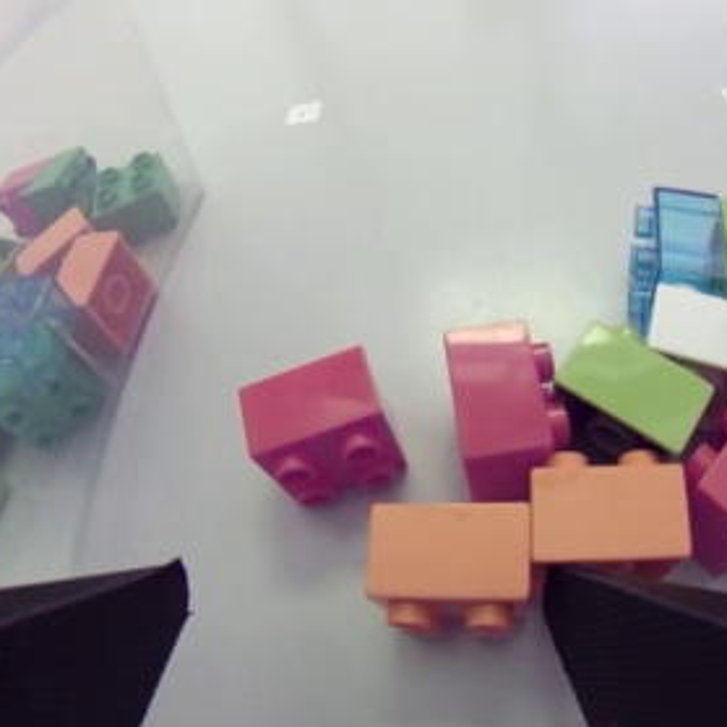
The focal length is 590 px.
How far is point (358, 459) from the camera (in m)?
0.13
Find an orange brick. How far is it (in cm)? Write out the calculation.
Pixel: (449, 564)
Edges: (366, 566), (530, 566)
Size in pixels = 530 - 366 = 164 px
Real size ≈ 3.1 cm
Distance = focal length · real size / size in pixels = 590 · 3.1 / 164 = 11.2 cm
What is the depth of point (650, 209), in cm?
13.9
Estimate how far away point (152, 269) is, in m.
0.19
